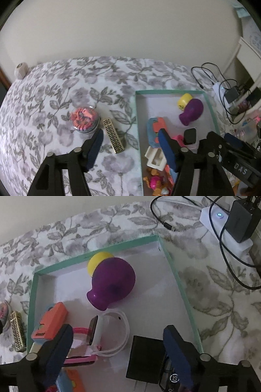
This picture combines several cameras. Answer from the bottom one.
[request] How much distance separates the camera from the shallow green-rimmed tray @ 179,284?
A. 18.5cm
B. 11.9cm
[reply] A. 18.5cm
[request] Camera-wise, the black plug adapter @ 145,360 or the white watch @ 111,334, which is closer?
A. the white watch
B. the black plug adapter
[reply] B. the black plug adapter
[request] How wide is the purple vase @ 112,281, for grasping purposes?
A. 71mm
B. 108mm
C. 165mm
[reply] A. 71mm
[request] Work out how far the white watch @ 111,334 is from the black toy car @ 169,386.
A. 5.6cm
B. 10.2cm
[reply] B. 10.2cm
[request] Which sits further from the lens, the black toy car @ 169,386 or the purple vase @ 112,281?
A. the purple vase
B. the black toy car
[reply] A. the purple vase
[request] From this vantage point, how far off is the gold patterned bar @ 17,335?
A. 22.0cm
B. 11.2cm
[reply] A. 22.0cm
